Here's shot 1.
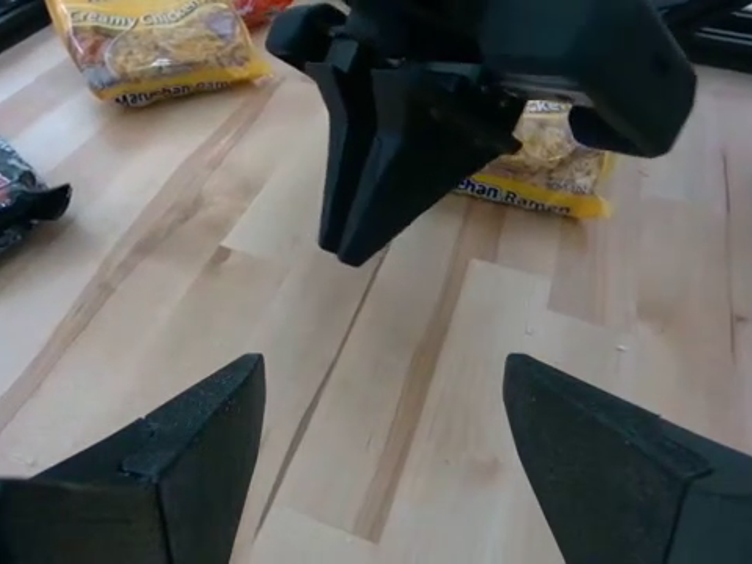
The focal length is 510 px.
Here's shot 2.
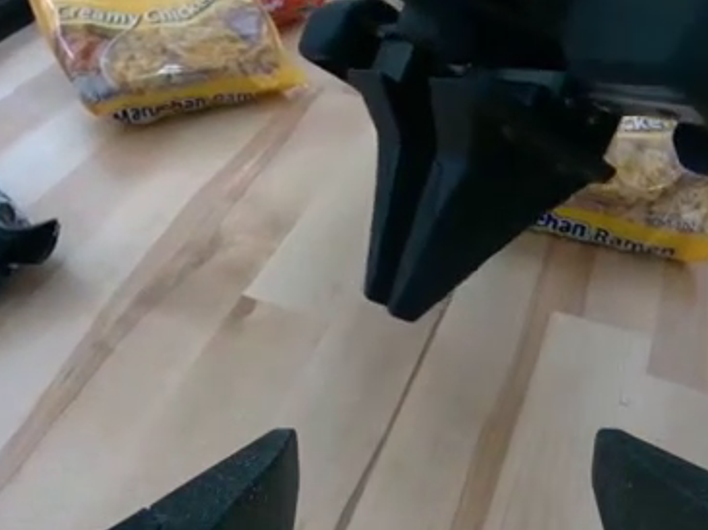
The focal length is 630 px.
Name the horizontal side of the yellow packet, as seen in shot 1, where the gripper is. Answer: Right.
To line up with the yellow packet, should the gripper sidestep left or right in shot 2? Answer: Left.
